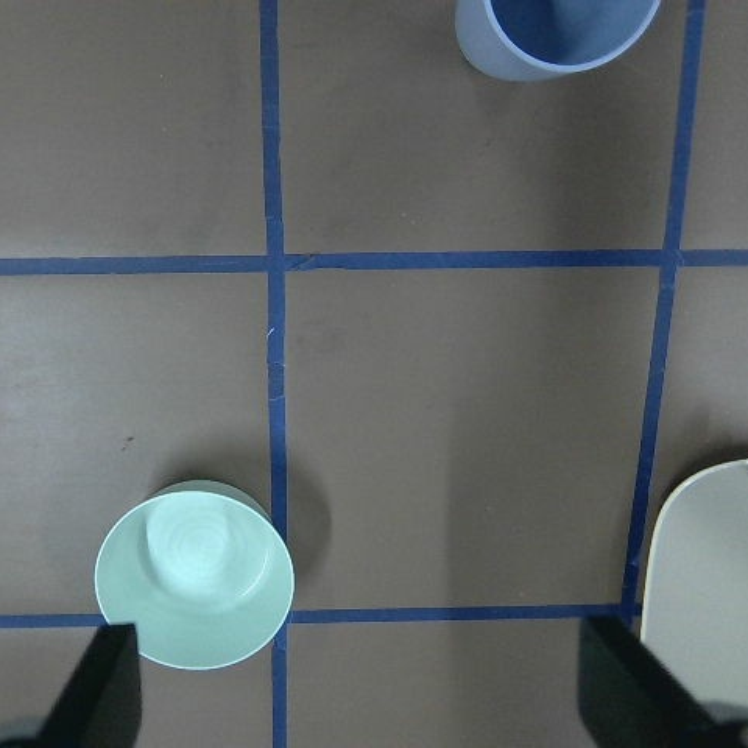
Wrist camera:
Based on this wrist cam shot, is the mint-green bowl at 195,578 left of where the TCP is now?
Yes.
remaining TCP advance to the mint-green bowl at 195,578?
0.311 m.
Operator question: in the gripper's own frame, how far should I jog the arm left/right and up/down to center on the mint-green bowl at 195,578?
Left 0.083 m, down 0.107 m.
